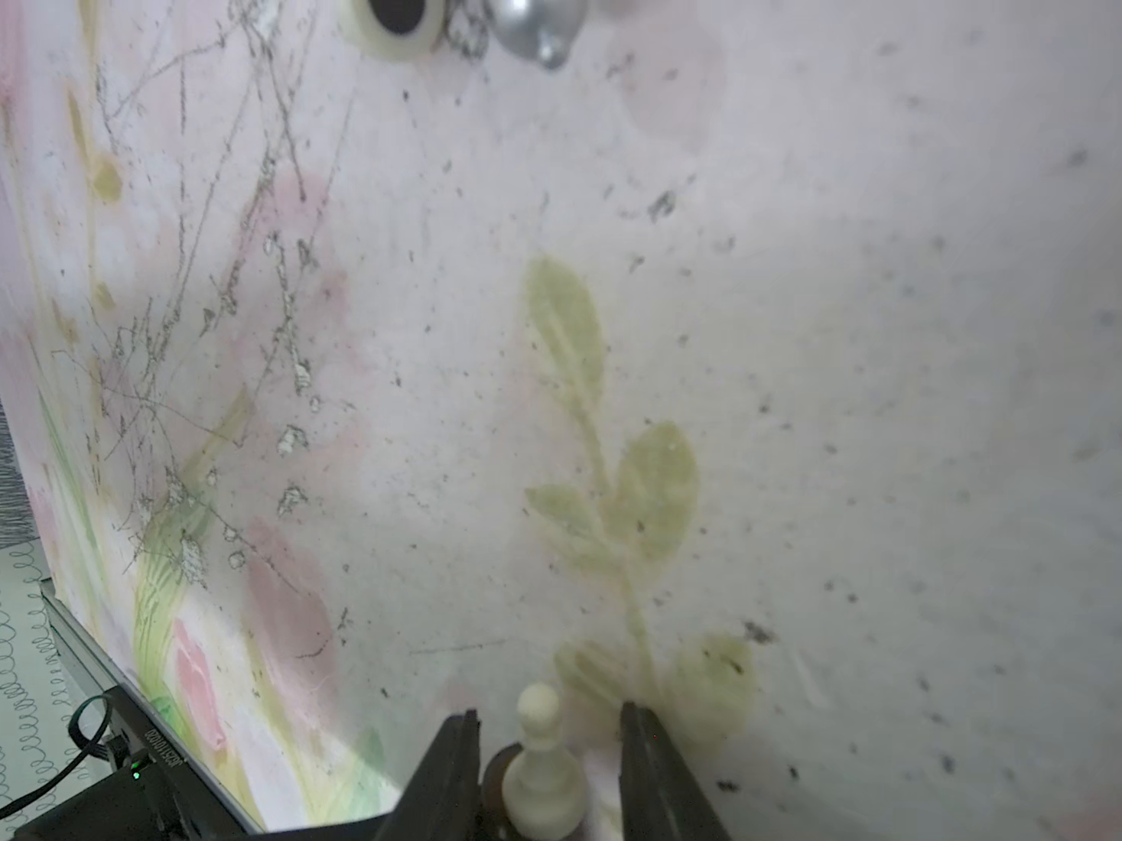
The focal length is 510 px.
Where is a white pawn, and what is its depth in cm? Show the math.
Location: (547, 797)
Opposite edges: (509, 763), (580, 763)
Apparent size = 580 − 509 = 71 px
Physical size ≈ 1.4 cm
Distance = focal length × physical size ÷ apparent size = 510 × 1.4 ÷ 71 = 10.1 cm
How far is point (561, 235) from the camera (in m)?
0.085
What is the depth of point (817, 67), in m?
0.060
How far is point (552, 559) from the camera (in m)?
0.100
